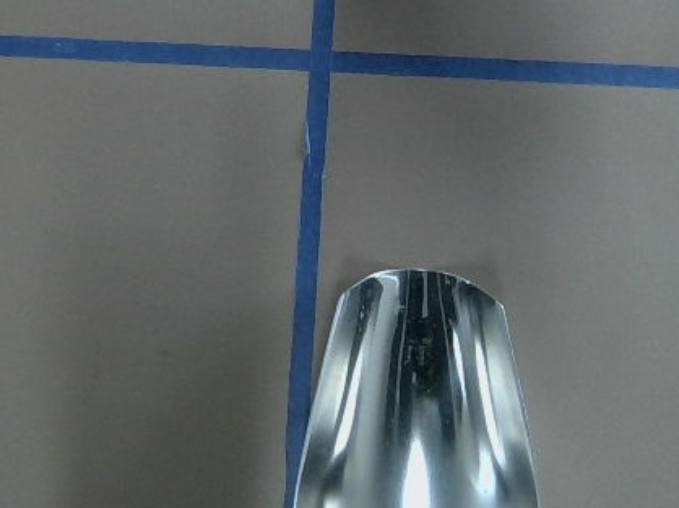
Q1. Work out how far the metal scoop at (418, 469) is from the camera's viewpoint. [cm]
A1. 32.8cm

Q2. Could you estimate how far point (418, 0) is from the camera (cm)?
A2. 34.9cm

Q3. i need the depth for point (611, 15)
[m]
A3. 0.347m

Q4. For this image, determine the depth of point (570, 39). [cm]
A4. 34.8cm

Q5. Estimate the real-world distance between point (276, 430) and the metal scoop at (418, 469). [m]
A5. 0.067m

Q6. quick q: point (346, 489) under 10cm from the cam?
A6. No

